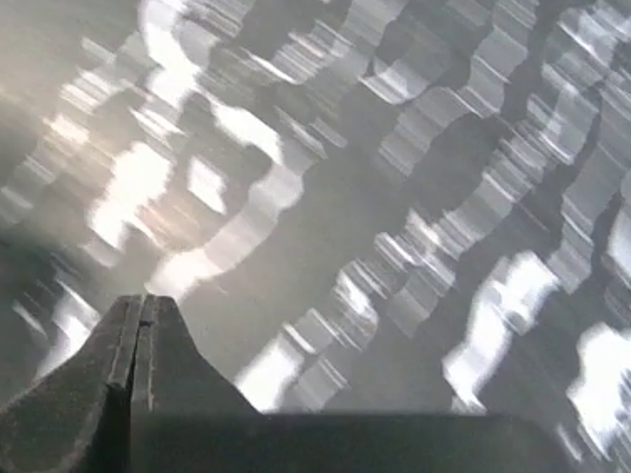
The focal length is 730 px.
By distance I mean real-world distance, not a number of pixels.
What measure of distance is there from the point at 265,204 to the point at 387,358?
6.5 centimetres

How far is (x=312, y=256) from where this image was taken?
0.735 ft

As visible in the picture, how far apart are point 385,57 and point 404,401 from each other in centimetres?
10.9

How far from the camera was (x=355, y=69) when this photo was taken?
0.224m

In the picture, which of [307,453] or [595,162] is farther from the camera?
[595,162]

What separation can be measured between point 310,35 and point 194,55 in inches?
1.42

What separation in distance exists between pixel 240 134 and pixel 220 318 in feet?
0.178

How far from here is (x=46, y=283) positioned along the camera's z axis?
19.1 centimetres

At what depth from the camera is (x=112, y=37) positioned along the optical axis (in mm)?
192

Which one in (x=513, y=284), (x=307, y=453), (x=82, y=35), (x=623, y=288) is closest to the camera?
(x=307, y=453)

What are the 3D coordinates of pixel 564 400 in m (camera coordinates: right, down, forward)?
(0.084, 0.057, 0.271)

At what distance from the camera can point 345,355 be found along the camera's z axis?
0.233 metres

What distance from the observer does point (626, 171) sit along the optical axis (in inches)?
10.71

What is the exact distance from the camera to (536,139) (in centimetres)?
25.5

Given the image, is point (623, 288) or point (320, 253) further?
point (623, 288)

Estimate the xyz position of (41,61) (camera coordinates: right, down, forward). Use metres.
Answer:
(-0.073, -0.047, 0.184)

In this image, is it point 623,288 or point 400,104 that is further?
point 623,288

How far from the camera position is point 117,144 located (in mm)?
195

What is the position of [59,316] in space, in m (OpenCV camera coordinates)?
(-0.071, 0.022, 0.193)

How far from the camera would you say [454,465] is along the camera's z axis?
0.034 m

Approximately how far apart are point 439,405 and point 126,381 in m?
0.172

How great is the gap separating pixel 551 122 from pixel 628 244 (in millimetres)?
54

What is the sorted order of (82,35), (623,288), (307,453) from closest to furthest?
1. (307,453)
2. (82,35)
3. (623,288)
